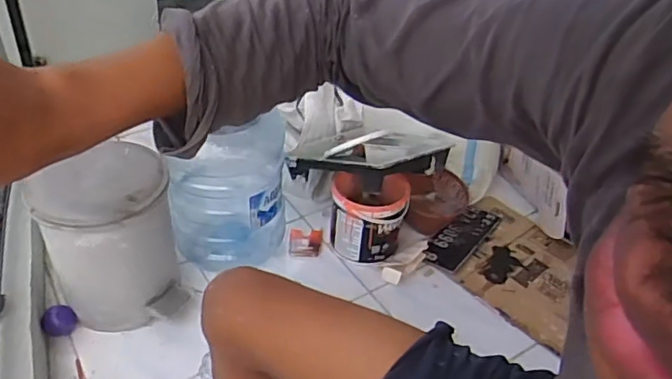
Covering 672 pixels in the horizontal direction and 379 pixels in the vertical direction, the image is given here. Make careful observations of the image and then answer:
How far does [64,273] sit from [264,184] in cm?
44.1

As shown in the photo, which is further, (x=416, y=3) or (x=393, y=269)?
(x=393, y=269)

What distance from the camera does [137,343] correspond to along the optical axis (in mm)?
1151

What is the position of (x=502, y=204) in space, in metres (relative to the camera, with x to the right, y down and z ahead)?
(0.455, 0.040, 1.555)

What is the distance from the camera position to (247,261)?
126.4cm

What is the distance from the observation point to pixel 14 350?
41.82 inches

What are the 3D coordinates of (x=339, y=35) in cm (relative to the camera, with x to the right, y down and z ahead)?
(0.2, -11.3, 42.0)

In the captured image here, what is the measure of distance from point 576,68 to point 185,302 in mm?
1065

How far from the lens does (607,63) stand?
28.8 cm

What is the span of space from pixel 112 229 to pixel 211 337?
1.480ft

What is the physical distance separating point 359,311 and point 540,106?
14.84 inches

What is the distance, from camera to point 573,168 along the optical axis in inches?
12.50

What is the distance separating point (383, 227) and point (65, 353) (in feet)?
2.334

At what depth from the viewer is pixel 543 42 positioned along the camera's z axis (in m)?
0.320

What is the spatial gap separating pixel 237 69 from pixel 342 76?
0.092 metres

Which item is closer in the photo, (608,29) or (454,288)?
(608,29)

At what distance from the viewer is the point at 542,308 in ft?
4.234

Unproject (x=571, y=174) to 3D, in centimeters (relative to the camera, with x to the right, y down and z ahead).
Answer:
(13.2, -0.8, 31.9)

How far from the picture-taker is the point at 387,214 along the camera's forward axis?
1.290 m

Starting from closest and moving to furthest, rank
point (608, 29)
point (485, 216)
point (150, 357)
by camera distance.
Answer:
point (608, 29) < point (150, 357) < point (485, 216)

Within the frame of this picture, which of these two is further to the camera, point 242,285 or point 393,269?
point 393,269

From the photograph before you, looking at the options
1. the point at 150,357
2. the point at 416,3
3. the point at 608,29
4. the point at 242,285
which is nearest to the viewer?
the point at 608,29

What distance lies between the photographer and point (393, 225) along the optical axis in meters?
1.317
